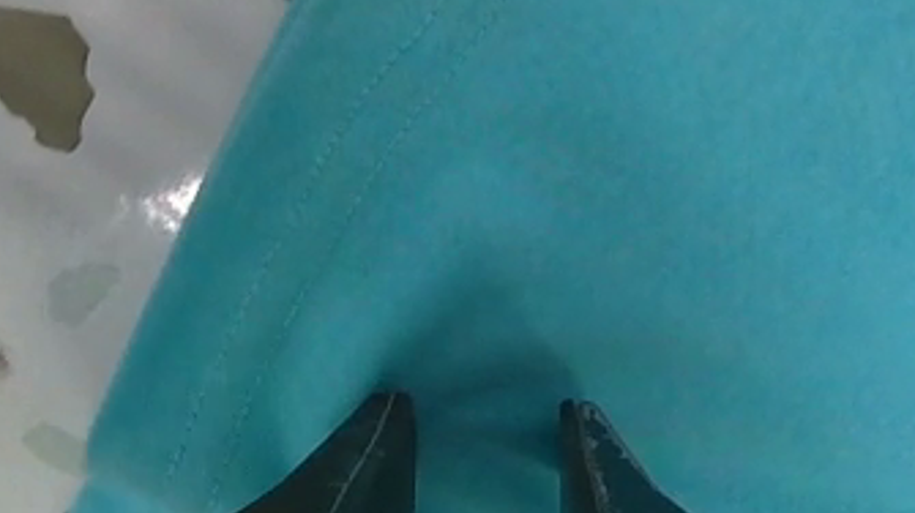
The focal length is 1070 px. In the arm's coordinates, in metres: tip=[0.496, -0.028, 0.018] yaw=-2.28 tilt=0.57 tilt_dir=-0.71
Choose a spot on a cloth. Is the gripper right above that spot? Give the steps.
Cloth: pixel (752, 83)
Where the gripper would land: (484, 412)
Error right in the picture ~ 0.035 m
Error up in the picture ~ 0.047 m
Picture right, in the arm's axes = (cos(yaw), sin(yaw)) = (cos(-2.28), sin(-2.28)) = (-0.651, -0.759)
Picture up, in the arm's axes = (-sin(yaw), cos(yaw)) = (0.759, -0.651)
Move = error right * picture right + error up * picture up = 0.035 * (-0.651, -0.759) + 0.047 * (0.759, -0.651) = (0.013, -0.057) m
New position = tip + move = (0.496, -0.028) + (0.013, -0.057) = (0.509, -0.085) m
Length of the move = sqrt(0.013**2 + (-0.057)**2) = 0.058 m
Lined up (within 0.02 m)? 0.058 >= 0.02, so no
